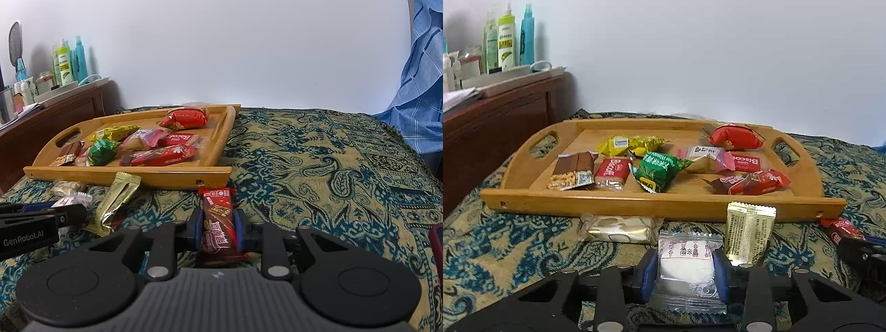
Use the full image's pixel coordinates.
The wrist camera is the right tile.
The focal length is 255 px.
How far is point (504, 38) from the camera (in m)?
0.402
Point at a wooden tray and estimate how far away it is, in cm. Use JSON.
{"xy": [653, 204], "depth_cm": 21.0}
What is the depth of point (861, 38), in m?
0.459
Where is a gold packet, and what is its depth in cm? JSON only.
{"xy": [749, 233], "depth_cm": 17.5}
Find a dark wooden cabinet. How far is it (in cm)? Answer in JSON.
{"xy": [483, 132], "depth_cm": 31.1}
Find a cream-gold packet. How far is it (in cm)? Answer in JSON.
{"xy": [619, 229], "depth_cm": 19.1}
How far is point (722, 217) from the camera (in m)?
0.221
